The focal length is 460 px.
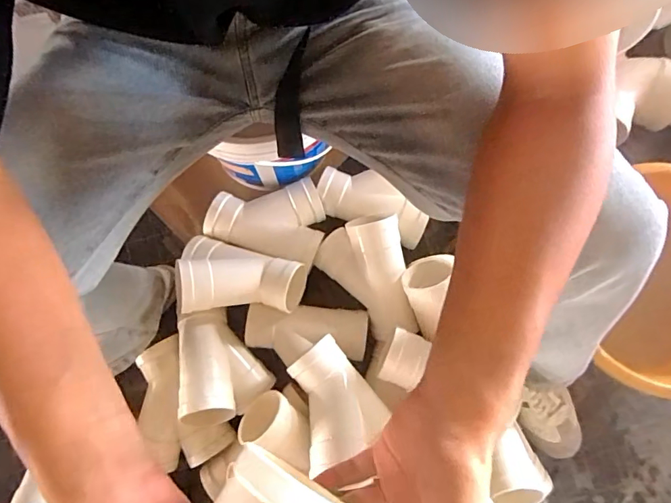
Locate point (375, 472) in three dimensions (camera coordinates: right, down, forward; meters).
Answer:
(0.029, 0.163, 0.350)

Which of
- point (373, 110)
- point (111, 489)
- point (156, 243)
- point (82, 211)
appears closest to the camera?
point (111, 489)

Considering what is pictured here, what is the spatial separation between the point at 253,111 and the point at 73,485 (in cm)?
37.1

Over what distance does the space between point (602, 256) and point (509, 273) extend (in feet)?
0.34

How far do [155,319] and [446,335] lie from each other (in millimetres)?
534

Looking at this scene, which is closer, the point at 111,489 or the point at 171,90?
the point at 111,489

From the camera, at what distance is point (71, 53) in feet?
1.38

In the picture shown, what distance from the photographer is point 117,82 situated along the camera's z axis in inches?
16.51

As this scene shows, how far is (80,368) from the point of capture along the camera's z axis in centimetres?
30.0

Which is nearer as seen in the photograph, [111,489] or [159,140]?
[111,489]

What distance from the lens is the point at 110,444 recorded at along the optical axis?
0.954 ft

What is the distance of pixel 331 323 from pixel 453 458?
0.48 m

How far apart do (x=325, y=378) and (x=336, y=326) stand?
0.12m

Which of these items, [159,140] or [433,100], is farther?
[159,140]

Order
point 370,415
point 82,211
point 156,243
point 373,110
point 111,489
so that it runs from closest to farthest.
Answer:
point 111,489, point 82,211, point 373,110, point 370,415, point 156,243

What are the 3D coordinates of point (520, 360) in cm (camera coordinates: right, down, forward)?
(11.3, 6.6, 29.1)

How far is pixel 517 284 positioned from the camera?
29.6 cm

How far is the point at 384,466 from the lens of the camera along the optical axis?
34.5cm

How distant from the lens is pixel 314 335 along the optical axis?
2.423 feet

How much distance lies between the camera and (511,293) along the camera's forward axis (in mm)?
297

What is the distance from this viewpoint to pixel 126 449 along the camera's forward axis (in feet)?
0.97

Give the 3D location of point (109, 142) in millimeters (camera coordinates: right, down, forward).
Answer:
(-203, -99, 405)

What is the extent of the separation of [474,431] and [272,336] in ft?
1.63
